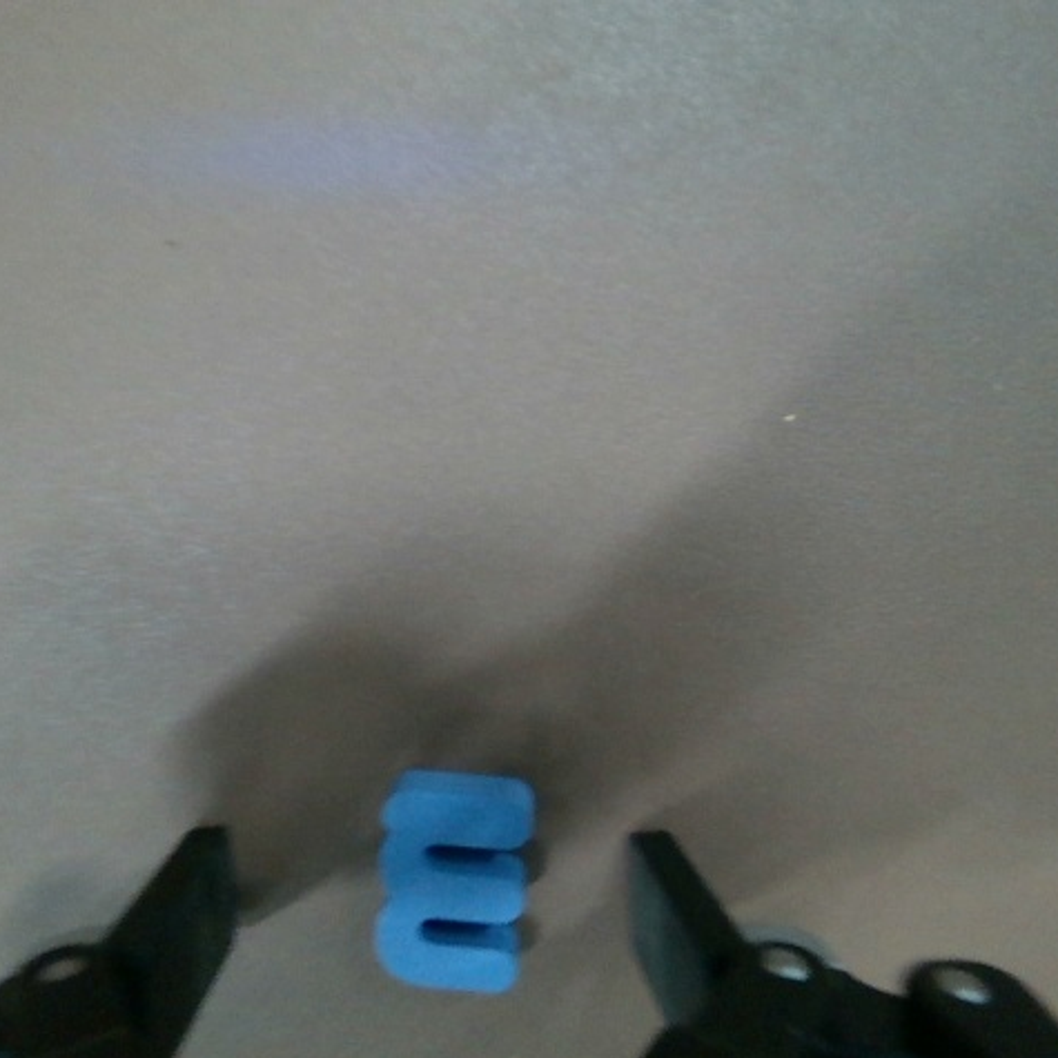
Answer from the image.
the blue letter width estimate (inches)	0.9
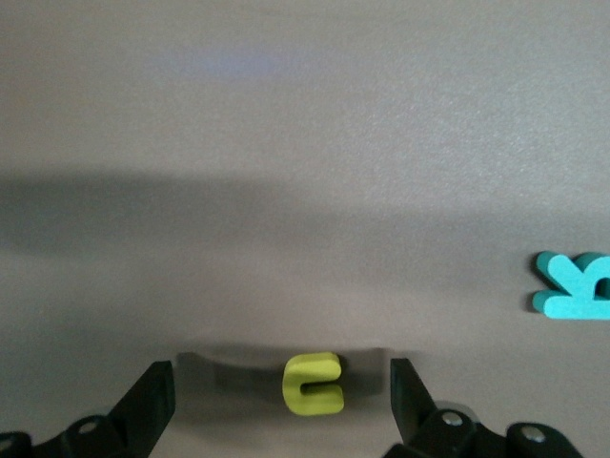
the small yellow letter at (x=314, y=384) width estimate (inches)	0.9
